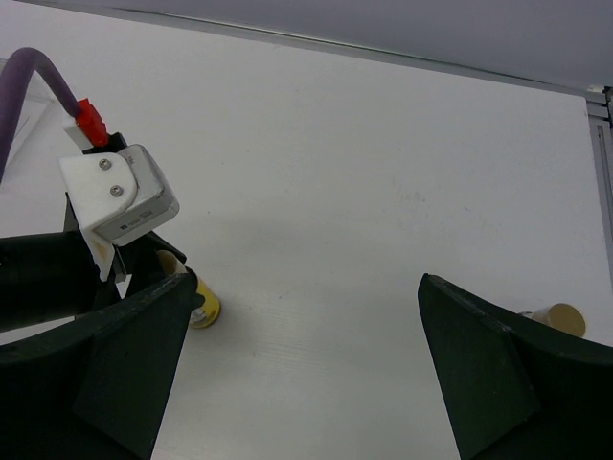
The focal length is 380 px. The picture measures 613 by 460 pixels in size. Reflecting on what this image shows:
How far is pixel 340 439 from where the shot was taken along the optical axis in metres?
0.373

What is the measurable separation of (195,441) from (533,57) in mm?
706

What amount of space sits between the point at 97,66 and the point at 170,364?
0.612 meters

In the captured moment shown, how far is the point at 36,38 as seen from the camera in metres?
0.608

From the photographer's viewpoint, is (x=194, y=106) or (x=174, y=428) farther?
(x=194, y=106)

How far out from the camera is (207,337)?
0.413 meters

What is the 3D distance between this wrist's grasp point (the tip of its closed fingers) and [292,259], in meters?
0.304

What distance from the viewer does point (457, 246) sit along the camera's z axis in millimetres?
462

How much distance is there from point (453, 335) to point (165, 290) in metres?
0.091

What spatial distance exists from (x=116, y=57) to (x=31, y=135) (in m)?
0.179

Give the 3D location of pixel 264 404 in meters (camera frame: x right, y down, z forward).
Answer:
(-0.039, 0.181, 0.385)

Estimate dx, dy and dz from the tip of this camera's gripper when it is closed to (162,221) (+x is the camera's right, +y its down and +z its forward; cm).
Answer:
(-8.3, -2.5, 7.2)

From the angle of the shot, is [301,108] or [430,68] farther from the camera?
[430,68]

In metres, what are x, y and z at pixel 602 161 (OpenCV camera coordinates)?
(0.429, -0.096, 0.534)

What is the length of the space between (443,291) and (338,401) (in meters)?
0.310

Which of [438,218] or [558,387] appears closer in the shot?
[558,387]

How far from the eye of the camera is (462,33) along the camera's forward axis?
1.898ft

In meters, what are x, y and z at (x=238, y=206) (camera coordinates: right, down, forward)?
(-0.082, -0.028, 0.482)

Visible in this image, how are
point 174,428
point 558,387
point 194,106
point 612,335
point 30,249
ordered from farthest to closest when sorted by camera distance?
point 194,106, point 612,335, point 174,428, point 30,249, point 558,387

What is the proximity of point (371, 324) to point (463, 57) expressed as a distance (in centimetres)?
47.2

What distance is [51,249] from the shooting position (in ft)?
0.735

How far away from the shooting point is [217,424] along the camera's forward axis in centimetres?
37.8

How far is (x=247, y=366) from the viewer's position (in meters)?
0.401

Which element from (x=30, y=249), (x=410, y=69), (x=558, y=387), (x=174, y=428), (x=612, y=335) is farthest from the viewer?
(x=410, y=69)

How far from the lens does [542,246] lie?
463mm

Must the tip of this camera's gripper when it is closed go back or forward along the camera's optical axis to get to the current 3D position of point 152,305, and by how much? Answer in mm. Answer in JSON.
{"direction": "back", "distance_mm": 37}

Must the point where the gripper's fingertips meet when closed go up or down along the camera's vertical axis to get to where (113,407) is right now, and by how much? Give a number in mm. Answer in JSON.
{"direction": "down", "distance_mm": 22}
